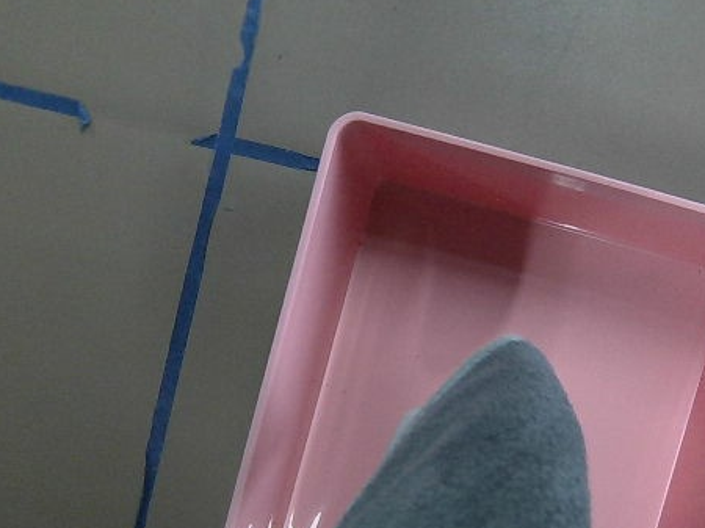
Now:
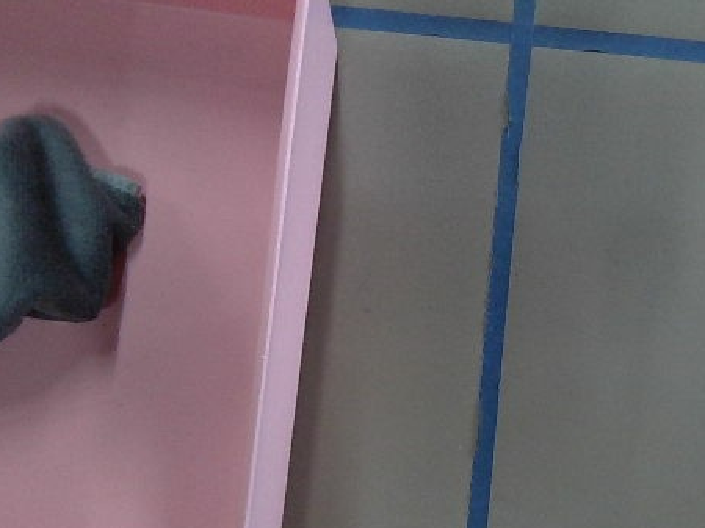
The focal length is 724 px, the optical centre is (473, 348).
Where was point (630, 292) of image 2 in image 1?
out of view
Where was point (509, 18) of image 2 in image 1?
out of view
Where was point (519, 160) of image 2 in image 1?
out of view
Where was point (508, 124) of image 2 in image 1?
out of view
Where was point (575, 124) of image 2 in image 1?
out of view
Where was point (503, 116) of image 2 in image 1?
out of view
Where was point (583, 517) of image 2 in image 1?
out of view
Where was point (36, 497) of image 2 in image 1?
out of view
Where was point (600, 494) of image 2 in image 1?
out of view
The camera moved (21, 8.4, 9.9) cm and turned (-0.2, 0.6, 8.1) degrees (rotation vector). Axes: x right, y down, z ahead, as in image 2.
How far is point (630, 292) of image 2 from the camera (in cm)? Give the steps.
Match in image 1: out of view, so can't triangulate
Estimated depth ≈ 35.7 cm
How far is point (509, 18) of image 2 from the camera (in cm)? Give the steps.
Match in image 1: out of view, so can't triangulate
Estimated depth ≈ 35.0 cm
